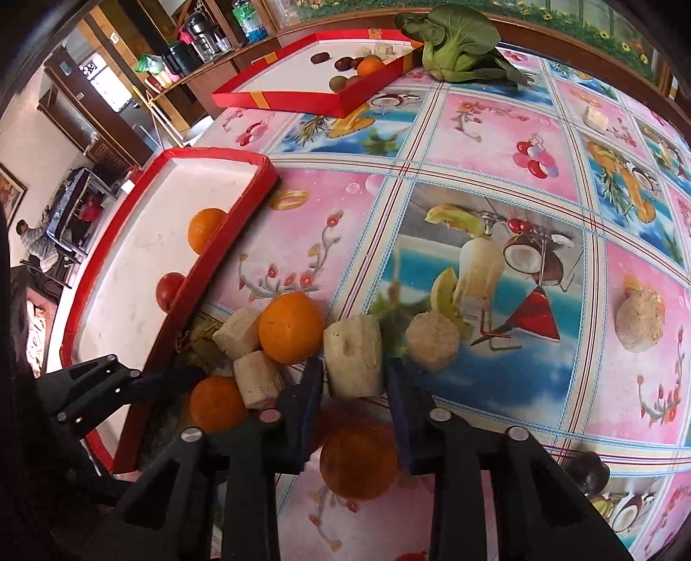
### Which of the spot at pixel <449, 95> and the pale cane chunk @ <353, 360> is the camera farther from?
The spot at pixel <449, 95>

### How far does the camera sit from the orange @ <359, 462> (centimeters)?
9.2 centimeters

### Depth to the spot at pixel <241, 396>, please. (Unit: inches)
5.0 inches

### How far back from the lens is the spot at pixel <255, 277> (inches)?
6.8 inches

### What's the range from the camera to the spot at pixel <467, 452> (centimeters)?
6.0 centimeters

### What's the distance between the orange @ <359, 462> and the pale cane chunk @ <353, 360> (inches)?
1.7 inches

